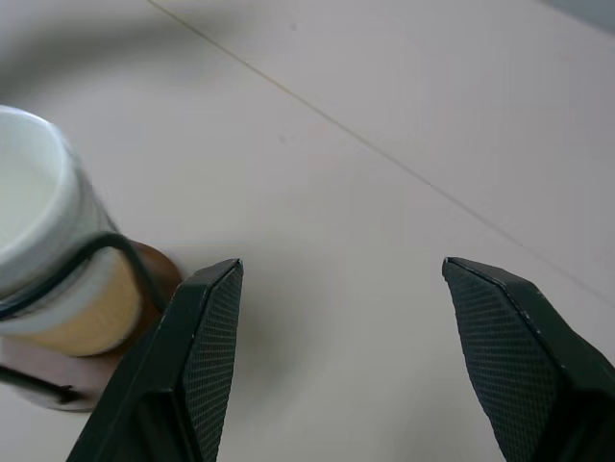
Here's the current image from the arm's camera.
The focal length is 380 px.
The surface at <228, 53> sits 38.2 cm from the camera.
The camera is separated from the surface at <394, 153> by 33.3 cm.
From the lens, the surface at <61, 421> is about 19.9 cm away.
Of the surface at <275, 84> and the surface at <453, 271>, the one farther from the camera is the surface at <275, 84>.
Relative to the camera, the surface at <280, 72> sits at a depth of 37.4 cm.
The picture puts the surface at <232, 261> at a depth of 9.7 cm.
